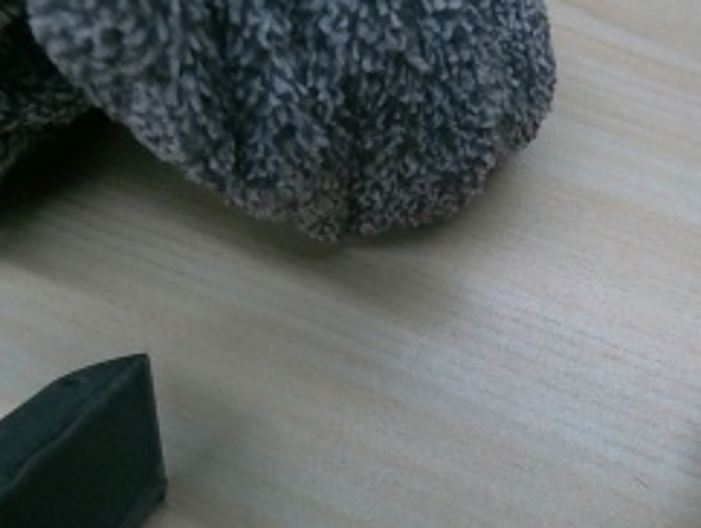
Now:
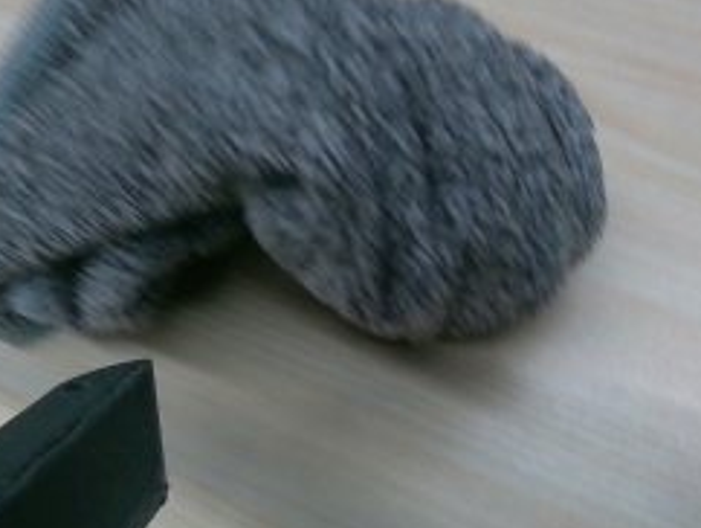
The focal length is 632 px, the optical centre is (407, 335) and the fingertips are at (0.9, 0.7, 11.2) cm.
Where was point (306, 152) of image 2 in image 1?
out of view
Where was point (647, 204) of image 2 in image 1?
[613, 90]
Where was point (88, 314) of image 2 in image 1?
out of view
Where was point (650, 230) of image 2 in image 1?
[616, 119]
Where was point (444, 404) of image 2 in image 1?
[360, 319]
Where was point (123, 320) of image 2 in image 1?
out of view
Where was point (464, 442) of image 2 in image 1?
[383, 363]
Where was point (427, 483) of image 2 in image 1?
[334, 411]
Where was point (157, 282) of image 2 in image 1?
out of view
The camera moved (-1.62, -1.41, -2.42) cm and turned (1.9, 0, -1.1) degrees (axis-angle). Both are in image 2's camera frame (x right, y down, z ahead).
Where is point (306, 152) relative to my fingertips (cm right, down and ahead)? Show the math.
Match in image 1: out of view, so can't triangulate
Depth ≈ 8.8 cm
Right of the camera = (x - centre x) · depth / focal length = (306 - 407) · 8.8 / 632 = -1.4 cm
Down from the camera = (y - centre y) · depth / focal length = (152 - 335) · 8.8 / 632 = -2.5 cm
Offset = (right, down, depth) - fingertips = (-1.4, -2.5, 8.8) - (0.9, 0.7, 11.2) = (-2.3, -3.2, -2.4) cm
Between the fingers? no
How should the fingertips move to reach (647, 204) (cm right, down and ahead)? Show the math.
Match in image 1: (613, 90)
Lens distortion: small
With the camera's turn undone = (613, 90) rotated by (-1.9, 0, 1.1) degrees = (615, 118)
Shift in y = 118 - 204 = -86 px
Pixels from centre = 118 - 335 = -217 px
Depth = (focal length · move down - pixels from centre · move ahead) / shift = (632 · (-1.41) - (-217) · (-2.42)) / (-86) = (-891.12 - 525.14) / (-86) = -1416.26 / (-86) = 16.5 cm
Right of the camera = (x - centre x) · depth / focal length = (647 - 407) · 16.5 / 632 = 6.3 cm
Down from the camera = (y - centre y) · depth / focal length = (204 - 335) · 16.5 / 632 = -3.4 cm
Offset = (right, down, depth) - fingertips = (6.3, -3.4, 16.5) - (0.9, 0.7, 11.2) = (5.4, -4.1, 5.3) cm
Between the fingers? no
